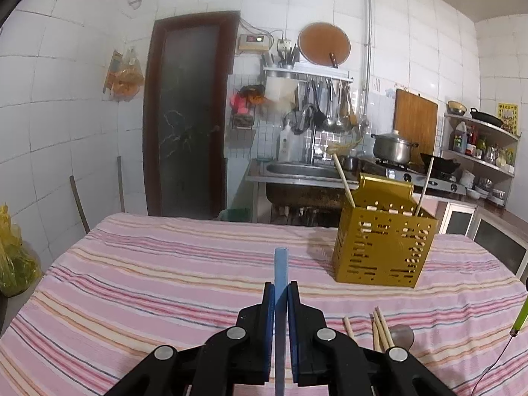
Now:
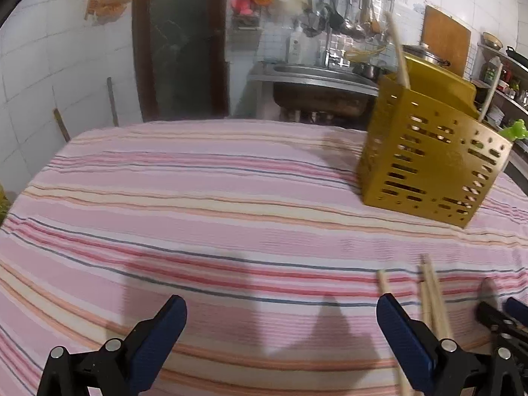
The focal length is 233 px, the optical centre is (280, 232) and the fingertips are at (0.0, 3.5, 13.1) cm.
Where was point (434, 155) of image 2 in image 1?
[378, 244]
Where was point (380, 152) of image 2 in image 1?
[343, 248]
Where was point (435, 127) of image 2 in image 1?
[376, 226]
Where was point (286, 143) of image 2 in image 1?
[283, 243]
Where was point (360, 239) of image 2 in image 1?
[333, 301]
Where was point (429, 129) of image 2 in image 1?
[373, 228]
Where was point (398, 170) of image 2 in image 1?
[356, 257]
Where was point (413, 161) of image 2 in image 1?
[365, 250]
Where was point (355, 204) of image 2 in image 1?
[330, 282]
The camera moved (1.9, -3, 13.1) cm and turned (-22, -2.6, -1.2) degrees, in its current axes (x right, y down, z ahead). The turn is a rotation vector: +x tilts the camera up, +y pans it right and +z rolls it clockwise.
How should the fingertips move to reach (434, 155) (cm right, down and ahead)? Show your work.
Match in image 1: (378, 244)
Lens distortion: too large to triangulate
Depth by eye ≈ 17.5 cm
Right of the camera ≈ 14.5 cm
Down from the camera ≈ -7.3 cm
From the fingertips = (right, down, depth) - fingertips = (14.5, -7.3, 17.5) - (0.0, 3.5, 13.1) = (14.5, -10.8, 4.4) cm
Between the fingers? no
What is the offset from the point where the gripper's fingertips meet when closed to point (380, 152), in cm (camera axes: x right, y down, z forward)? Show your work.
Match in image 1: (343, 248)
Lens distortion: too large to triangulate
Depth by eye ≈ 19.4 cm
Right of the camera ≈ 9.3 cm
Down from the camera ≈ -7.5 cm
From the fingertips = (right, down, depth) - fingertips = (9.3, -7.5, 19.4) - (0.0, 3.5, 13.1) = (9.3, -11.0, 6.3) cm
Between the fingers? no
